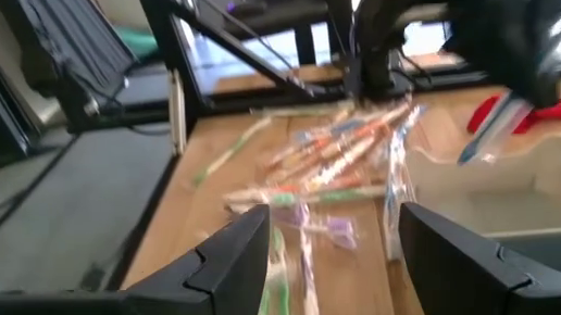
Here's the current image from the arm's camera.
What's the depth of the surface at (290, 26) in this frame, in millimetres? It's about 960 mm away.
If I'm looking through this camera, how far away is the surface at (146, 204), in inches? Roughly 21.2 in.
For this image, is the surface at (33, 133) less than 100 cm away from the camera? No.
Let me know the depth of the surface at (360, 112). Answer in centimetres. Around 60.5 cm.
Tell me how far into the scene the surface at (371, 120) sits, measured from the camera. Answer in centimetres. I'd estimate 57.7 cm.
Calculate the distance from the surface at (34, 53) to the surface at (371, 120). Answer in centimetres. It comes to 58.0 cm.
